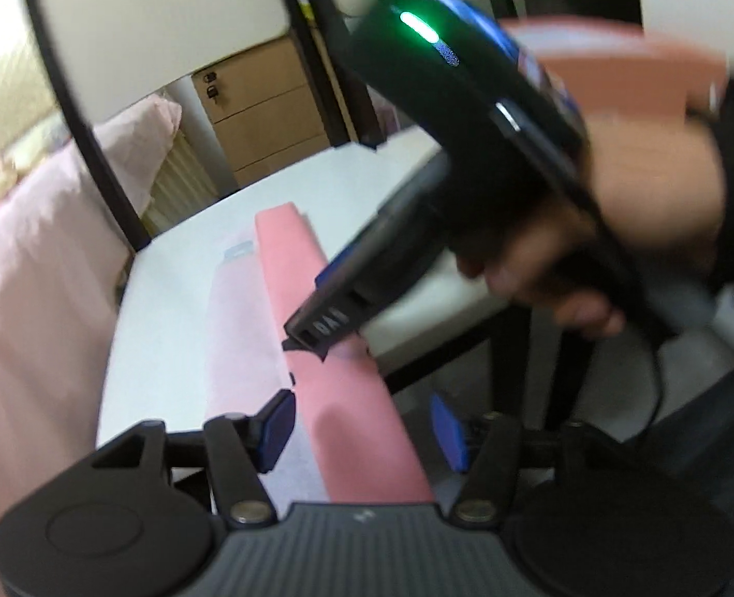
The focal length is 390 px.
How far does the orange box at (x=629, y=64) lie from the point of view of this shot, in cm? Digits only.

20.3

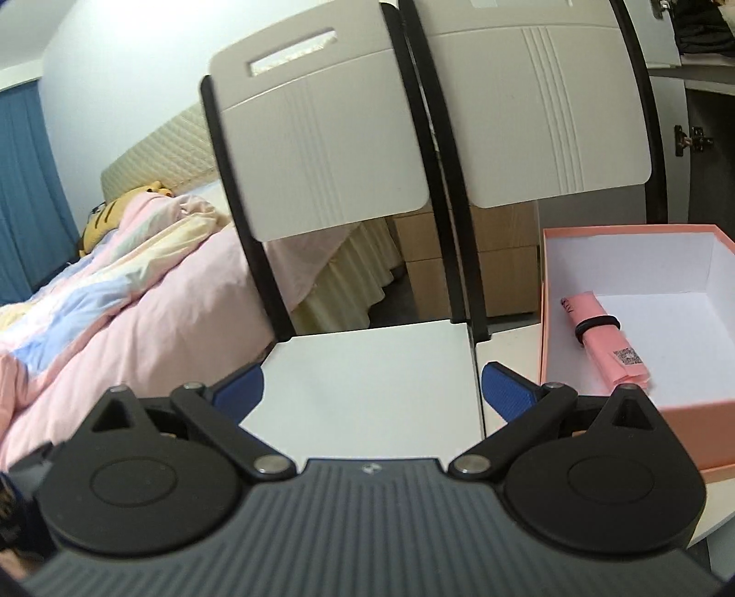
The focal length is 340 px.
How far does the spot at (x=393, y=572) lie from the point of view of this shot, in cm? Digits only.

3.4

